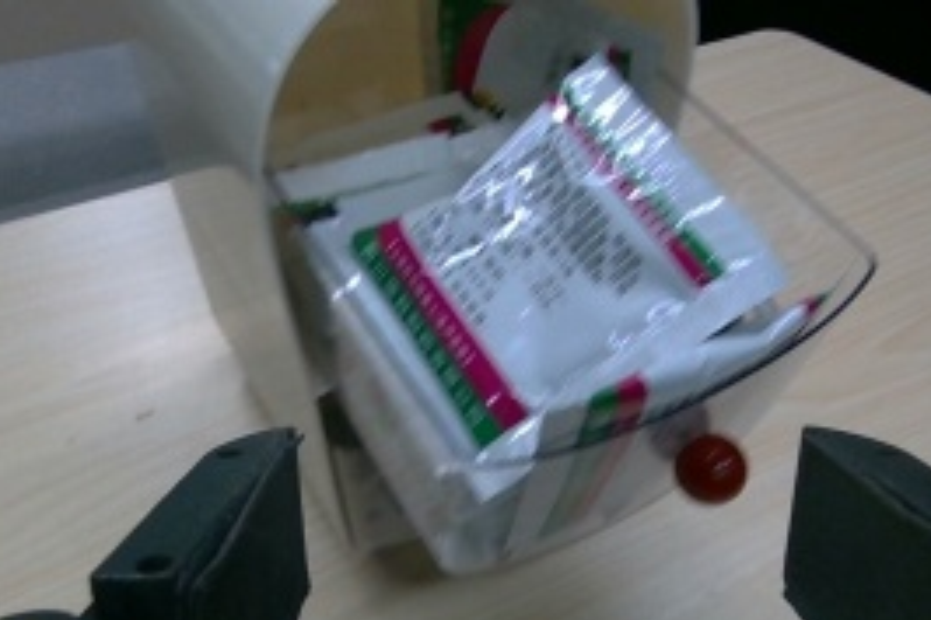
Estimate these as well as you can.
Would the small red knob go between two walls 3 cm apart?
Yep
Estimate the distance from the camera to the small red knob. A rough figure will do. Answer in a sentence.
As far as I can tell, the small red knob is 18 cm from the camera.
